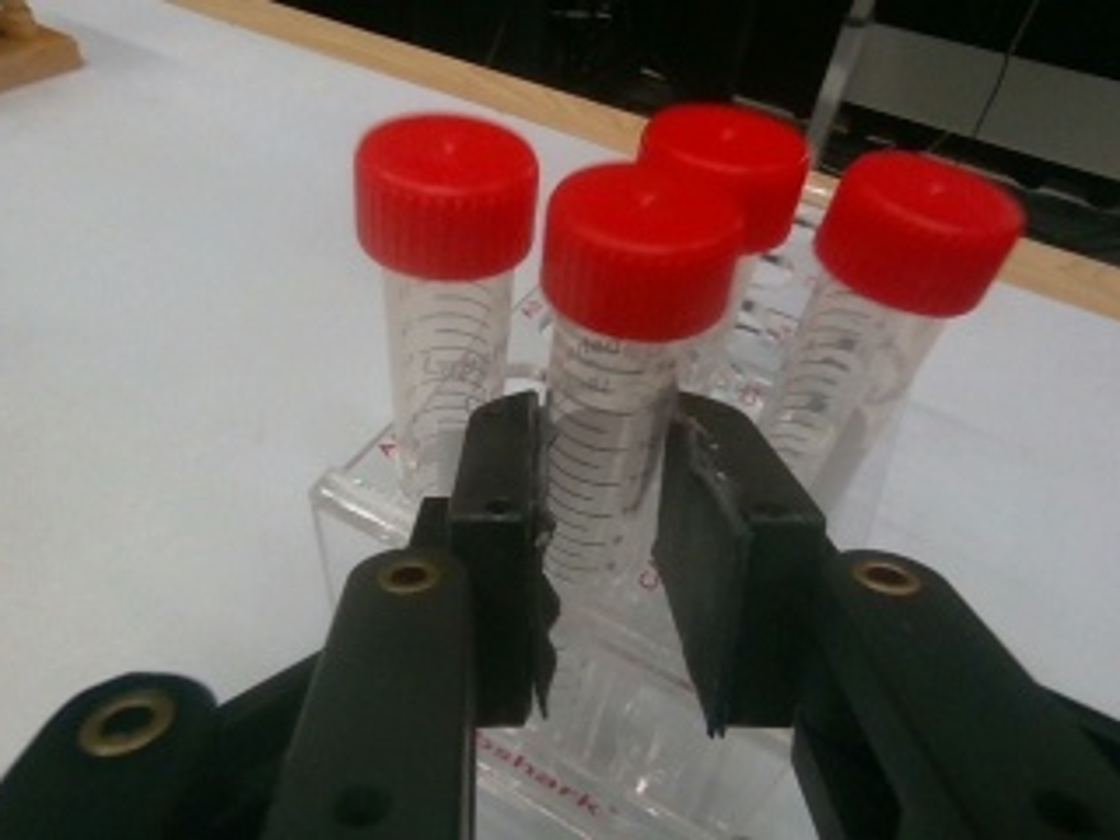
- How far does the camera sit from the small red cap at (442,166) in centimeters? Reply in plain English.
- It's 8.1 centimetres away.
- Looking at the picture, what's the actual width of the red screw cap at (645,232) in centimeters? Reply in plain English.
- I'd estimate 1.6 centimetres.
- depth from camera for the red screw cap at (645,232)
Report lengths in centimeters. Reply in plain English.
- Depth: 6.1 centimetres.
